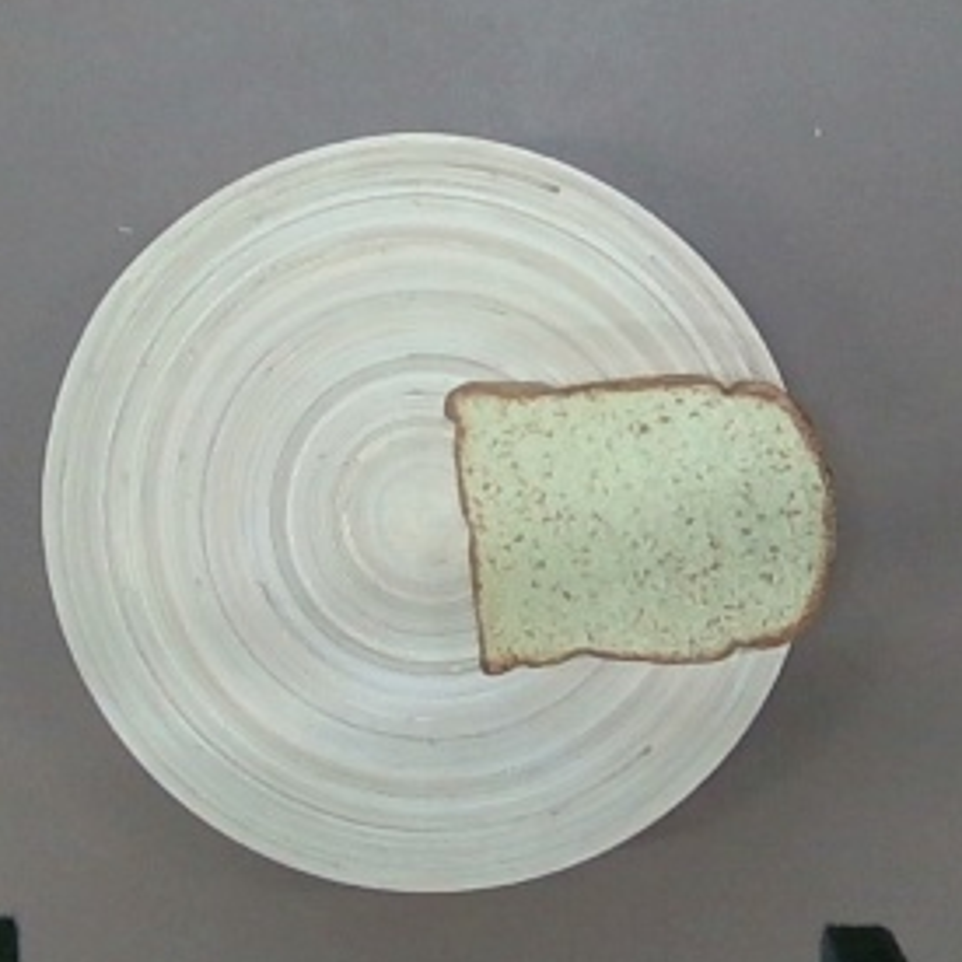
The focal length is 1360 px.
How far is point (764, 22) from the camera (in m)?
0.529
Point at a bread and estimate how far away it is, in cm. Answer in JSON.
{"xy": [652, 512], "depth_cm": 51.1}
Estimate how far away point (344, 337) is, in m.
0.536
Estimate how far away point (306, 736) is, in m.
0.558
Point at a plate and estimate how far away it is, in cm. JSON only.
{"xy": [257, 536], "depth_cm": 55.3}
